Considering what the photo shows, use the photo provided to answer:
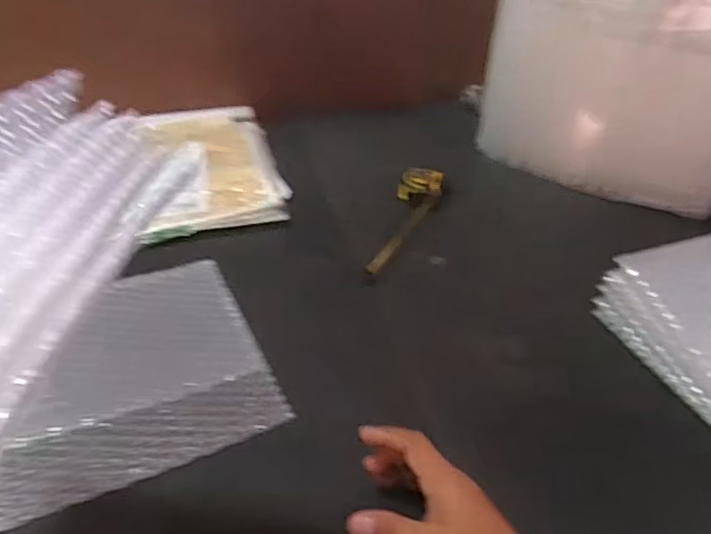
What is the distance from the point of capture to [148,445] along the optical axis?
0.489m

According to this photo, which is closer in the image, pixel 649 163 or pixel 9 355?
pixel 9 355

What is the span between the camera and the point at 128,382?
1.745 feet

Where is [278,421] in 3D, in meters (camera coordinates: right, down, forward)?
(-0.062, 0.129, 0.511)

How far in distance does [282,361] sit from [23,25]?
588mm

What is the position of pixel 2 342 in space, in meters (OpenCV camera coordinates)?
(-0.097, 0.021, 0.176)

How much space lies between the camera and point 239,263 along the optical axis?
0.662 metres

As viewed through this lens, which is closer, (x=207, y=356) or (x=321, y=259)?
(x=207, y=356)

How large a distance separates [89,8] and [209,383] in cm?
58.7

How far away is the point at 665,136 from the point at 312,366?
0.498 m

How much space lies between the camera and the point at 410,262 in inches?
25.70

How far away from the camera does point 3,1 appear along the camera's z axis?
2.562 ft

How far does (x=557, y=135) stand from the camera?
2.546 ft

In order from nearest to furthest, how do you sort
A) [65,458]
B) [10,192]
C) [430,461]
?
[10,192], [430,461], [65,458]

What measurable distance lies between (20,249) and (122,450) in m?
0.333

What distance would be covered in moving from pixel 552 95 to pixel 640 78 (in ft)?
0.360

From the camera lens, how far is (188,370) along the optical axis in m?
0.549

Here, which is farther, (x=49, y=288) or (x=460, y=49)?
(x=460, y=49)

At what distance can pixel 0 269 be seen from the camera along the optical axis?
0.615ft

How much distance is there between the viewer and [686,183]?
69.8 cm

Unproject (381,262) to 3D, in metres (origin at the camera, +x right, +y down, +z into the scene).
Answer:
(0.030, -0.004, 0.653)

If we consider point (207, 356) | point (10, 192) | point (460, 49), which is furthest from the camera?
point (460, 49)

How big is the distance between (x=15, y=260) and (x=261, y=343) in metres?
0.397
